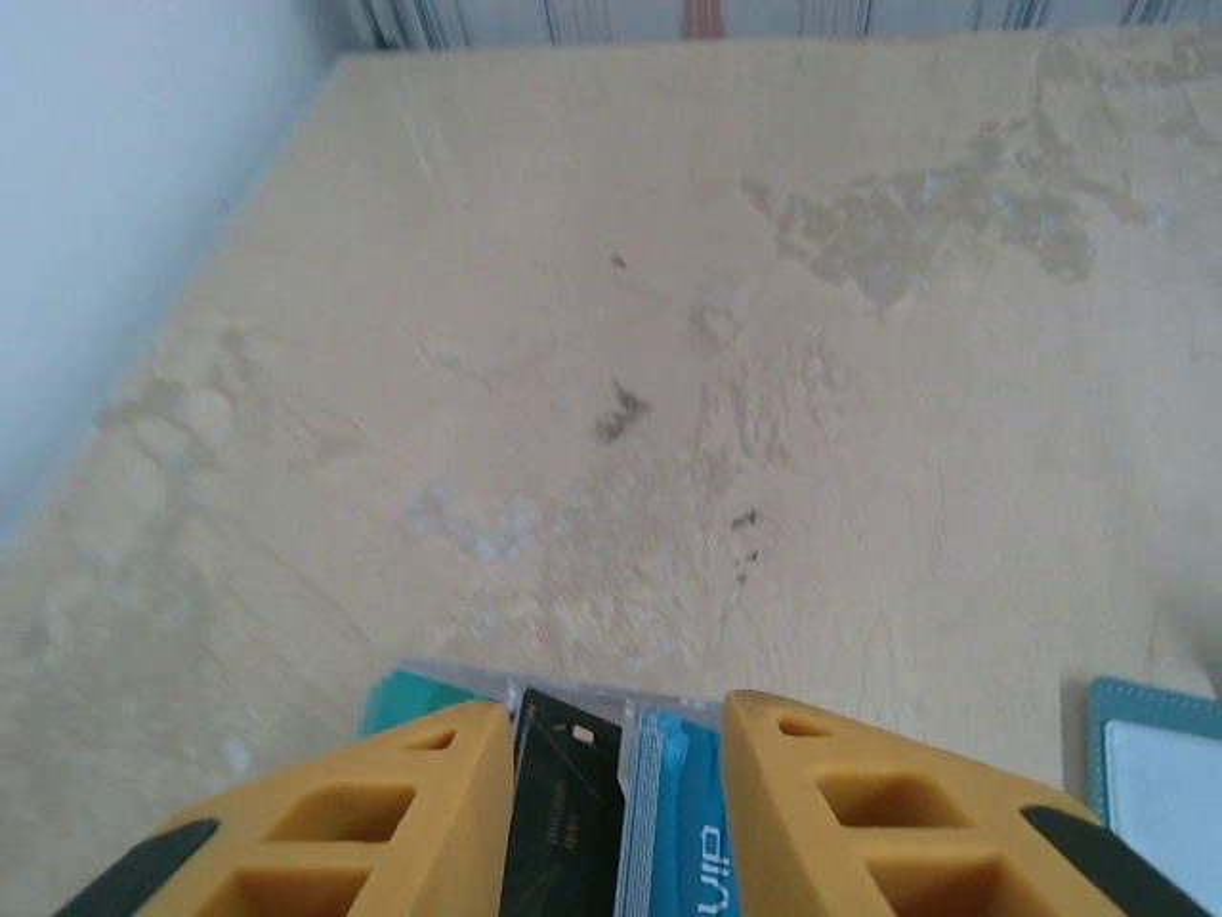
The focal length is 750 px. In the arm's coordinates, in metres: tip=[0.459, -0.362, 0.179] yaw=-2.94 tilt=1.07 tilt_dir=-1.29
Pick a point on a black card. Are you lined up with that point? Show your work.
Black card: pixel (562, 860)
Going straight down, the gripper lands at: (676, 852)
Offset right in the picture ≈ -0.029 m
Offset up in the picture ≈ -0.002 m
Picture right, in the arm's axes = (cos(yaw), sin(yaw)) = (cos(-2.94), sin(-2.94)) = (-0.980, -0.200)
Picture up, in the arm's axes = (-sin(yaw), cos(yaw)) = (0.200, -0.980)
Move = offset right × picture right + offset up × picture up = -0.029 × (-0.980, -0.200) + (-0.002) × (0.200, -0.980) = (0.028, 0.008) m
Goal = tip + move = (0.459, -0.362) + (0.028, 0.008) = (0.487, -0.354) m
Distance to move = √(0.028² + 0.008²) = 0.029 m
Lined up (within 0.02 m)? 0.029 ≥ 0.02, so no
